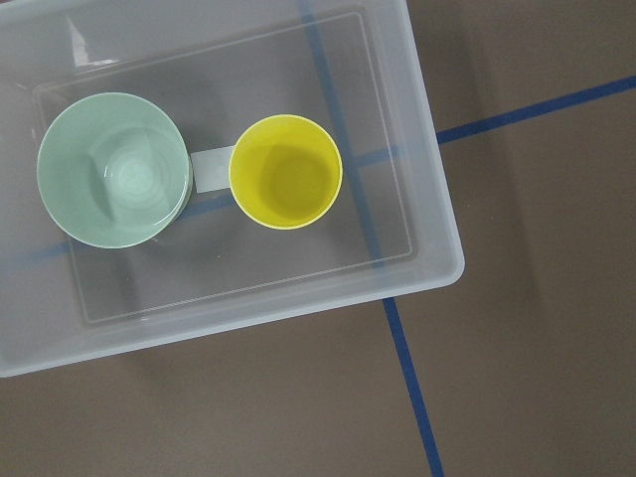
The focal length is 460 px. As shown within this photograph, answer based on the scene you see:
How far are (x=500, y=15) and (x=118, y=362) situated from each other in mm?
436

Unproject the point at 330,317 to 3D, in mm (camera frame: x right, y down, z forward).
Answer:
(10, 64, 391)

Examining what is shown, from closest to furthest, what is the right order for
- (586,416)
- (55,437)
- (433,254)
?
(433,254), (586,416), (55,437)

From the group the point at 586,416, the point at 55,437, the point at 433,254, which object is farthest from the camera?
the point at 55,437

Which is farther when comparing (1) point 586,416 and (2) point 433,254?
(1) point 586,416

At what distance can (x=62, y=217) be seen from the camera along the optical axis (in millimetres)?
360

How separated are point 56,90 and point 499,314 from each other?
0.42 metres

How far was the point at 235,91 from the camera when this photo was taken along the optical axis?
1.291 ft

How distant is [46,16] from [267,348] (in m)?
0.30

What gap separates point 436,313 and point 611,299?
5.62 inches

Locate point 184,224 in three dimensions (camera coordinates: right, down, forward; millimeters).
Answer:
(-115, -15, 397)

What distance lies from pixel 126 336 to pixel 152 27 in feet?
0.78

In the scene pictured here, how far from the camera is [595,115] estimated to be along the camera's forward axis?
378 mm

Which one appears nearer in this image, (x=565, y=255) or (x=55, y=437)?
(x=565, y=255)

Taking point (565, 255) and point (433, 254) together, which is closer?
point (433, 254)

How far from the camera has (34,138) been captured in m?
0.40

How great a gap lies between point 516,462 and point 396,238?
0.694 ft

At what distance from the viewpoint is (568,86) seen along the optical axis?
0.38 meters

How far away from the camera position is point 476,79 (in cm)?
38.3

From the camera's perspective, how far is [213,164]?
1.298 feet

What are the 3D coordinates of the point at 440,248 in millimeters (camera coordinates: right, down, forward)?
(85, 5, 320)

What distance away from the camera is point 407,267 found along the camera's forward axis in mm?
363

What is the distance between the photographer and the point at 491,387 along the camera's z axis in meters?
0.38
